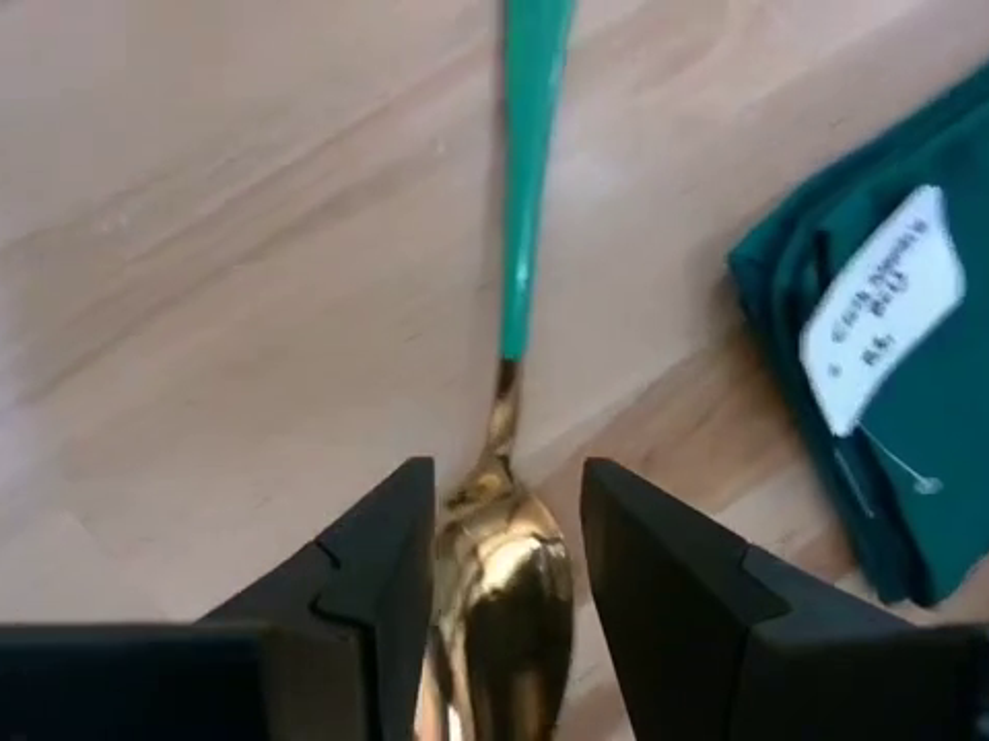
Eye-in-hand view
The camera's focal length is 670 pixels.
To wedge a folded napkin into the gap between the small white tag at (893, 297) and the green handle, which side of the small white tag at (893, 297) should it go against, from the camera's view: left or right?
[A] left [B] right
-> A
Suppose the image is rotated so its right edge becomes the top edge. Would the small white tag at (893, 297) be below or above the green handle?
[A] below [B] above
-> B
